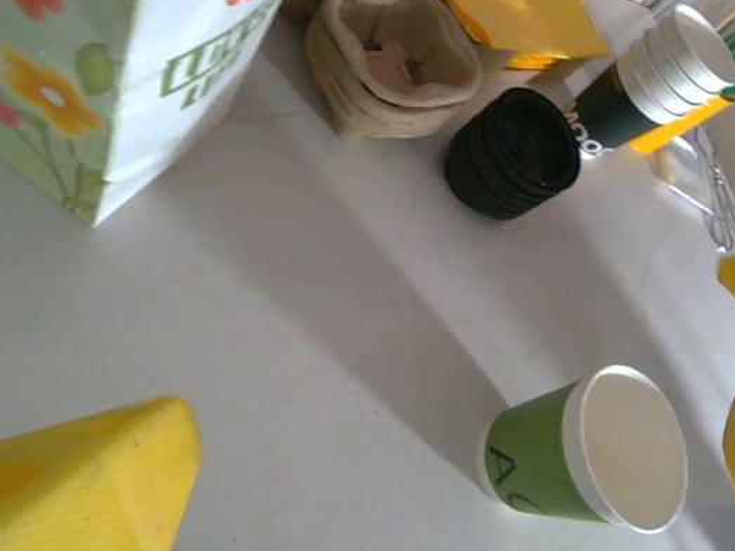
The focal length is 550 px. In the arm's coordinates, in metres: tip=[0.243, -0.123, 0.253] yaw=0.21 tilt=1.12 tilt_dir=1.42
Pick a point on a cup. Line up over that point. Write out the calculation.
Cup: at (613, 461)
Where the gripper would land: (170, 509)
Gap right in the image ≈ 0.245 m
Gap up in the image ≈ 0.032 m
Image right, in the arm's axes = (cos(yaw), sin(yaw)) = (cos(0.21), sin(0.21)) = (0.978, 0.208)
Image up, in the arm's axes = (-sin(yaw), cos(yaw)) = (-0.208, 0.978)
Move = gap right * image right + gap up * image up = 0.245 * (0.978, 0.208) + 0.032 * (-0.208, 0.978) = (0.233, 0.082) m
New position = tip + move = (0.243, -0.123) + (0.233, 0.082) = (0.476, -0.041) m
Distance to move = sqrt(0.233^2 + 0.082^2) = 0.247 m
Lined up before moving (within 0.02 m)? 0.247 >= 0.02, so no
